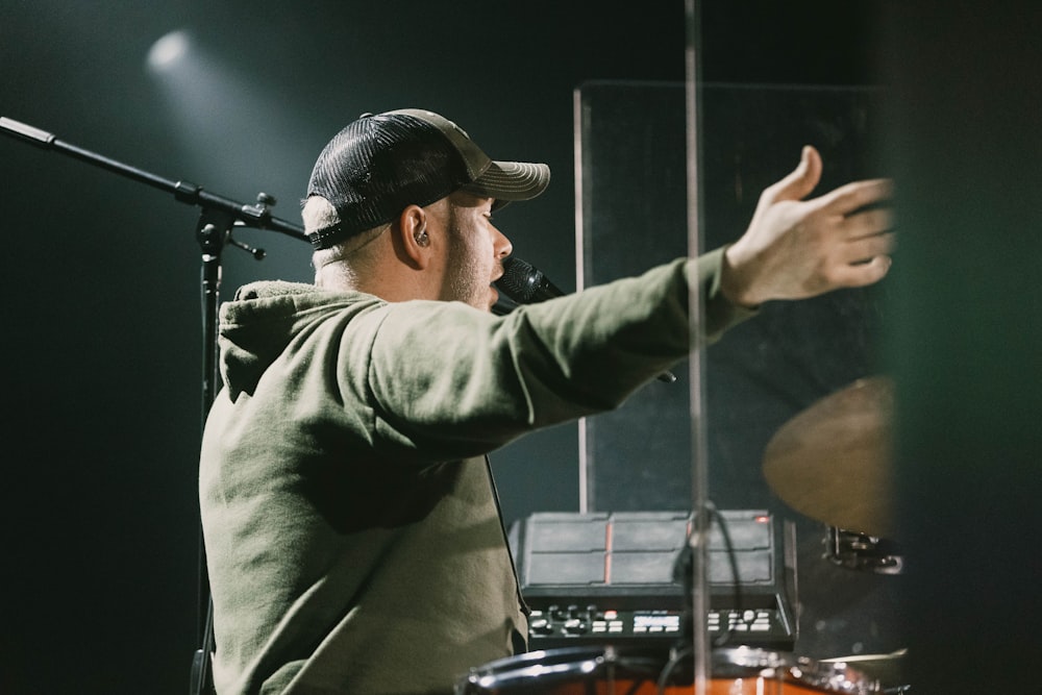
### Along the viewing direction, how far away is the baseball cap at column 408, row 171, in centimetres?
187.7 cm

